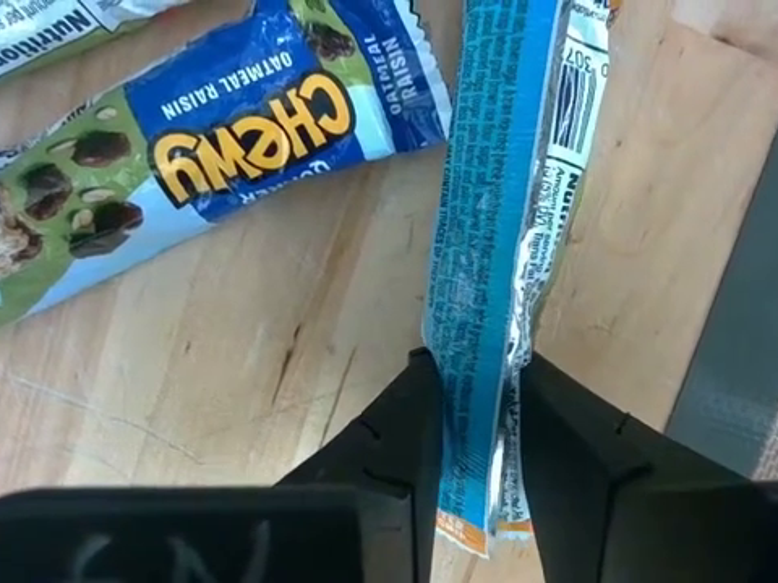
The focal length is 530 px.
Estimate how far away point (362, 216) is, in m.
0.109
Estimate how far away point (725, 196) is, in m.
0.115
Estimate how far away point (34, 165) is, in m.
0.082
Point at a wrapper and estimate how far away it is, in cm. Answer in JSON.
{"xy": [300, 94], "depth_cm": 8.8}
